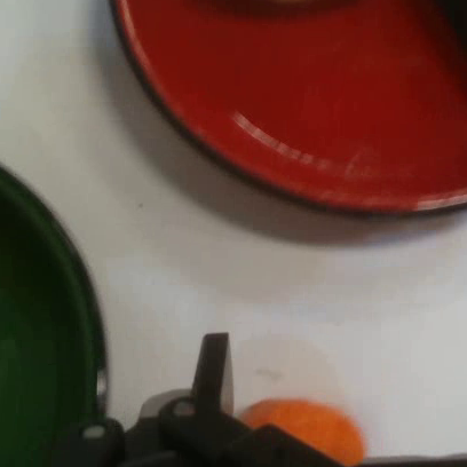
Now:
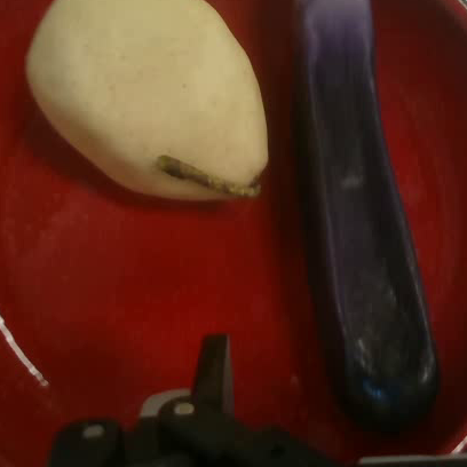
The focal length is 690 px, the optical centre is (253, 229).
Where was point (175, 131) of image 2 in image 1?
out of view
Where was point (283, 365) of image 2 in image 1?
[450, 91]
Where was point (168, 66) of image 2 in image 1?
out of view
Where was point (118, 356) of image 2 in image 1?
[322, 122]
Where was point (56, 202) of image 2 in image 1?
[228, 28]
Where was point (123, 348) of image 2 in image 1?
[323, 116]
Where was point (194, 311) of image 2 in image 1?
[364, 75]
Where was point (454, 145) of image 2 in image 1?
out of view
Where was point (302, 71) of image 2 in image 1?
out of view
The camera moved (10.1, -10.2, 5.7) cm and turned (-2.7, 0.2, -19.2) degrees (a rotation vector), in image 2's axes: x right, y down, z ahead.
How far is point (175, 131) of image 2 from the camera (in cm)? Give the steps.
Same point in image 1: out of view, so can't triangulate
Depth ≈ 23.1 cm
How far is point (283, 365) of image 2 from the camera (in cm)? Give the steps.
Same point in image 1: (450, 91)
Lens distortion: small
Without the rotation = (450, 91) rotated by (2.7, -0.2, 19.2) degrees = (489, 131)
Disparity in y = 131 - 365 = -234 px
Pixels from centre = 131 - 229 = -98 px
Depth = (focal length * move down - pixels from centre * move ahead) / disparity = (690 * (-10.2) - (-98) * 5.7) / (-234) = (-7038 - (-558.6)) / (-234) = -6479.4 / (-234) = 27.7 cm
